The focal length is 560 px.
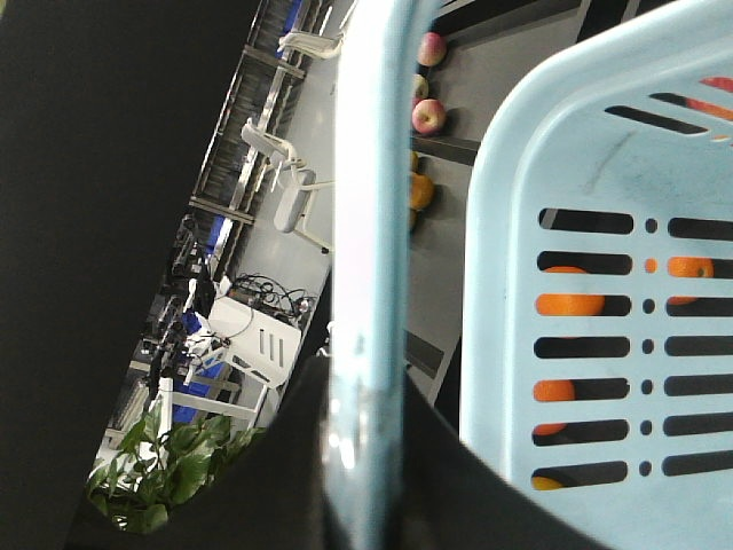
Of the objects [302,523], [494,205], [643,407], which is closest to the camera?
[302,523]

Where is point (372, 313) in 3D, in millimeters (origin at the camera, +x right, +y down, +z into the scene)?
(3, 9, 78)

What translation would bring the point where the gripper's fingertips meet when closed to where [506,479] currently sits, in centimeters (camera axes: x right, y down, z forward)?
(5.5, 5.3, 8.9)

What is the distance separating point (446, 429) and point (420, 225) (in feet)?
3.873

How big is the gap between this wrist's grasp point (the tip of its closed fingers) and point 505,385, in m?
0.118

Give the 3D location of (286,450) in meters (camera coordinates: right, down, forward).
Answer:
(-0.009, 0.028, 0.079)

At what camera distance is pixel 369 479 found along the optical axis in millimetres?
84

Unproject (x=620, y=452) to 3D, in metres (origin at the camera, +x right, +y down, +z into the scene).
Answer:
(0.110, 0.083, 0.238)

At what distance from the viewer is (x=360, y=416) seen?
0.085 meters

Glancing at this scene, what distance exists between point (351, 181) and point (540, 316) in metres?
0.164

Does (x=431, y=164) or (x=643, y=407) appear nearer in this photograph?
(x=643, y=407)

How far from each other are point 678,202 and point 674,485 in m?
0.120

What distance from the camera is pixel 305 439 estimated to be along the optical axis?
83mm

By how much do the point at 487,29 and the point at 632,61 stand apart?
120.0 centimetres

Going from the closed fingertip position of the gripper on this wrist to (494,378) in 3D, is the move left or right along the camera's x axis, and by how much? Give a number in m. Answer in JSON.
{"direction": "right", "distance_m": 0.054}

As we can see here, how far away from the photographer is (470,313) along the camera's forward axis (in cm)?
22.3

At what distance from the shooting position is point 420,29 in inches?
3.42

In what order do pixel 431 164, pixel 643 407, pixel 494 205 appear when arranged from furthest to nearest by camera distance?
pixel 431 164 → pixel 643 407 → pixel 494 205

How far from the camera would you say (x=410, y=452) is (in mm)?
80

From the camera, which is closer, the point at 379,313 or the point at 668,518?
the point at 379,313

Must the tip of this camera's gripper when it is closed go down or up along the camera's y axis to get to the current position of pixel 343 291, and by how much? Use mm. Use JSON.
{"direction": "up", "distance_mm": 24}

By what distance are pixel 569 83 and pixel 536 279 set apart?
0.076 metres

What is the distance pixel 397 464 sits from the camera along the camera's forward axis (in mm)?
77

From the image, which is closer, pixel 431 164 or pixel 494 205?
pixel 494 205

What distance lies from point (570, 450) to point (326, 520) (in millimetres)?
193

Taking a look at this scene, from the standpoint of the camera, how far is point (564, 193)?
22.6 centimetres

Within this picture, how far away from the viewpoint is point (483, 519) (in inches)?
2.49
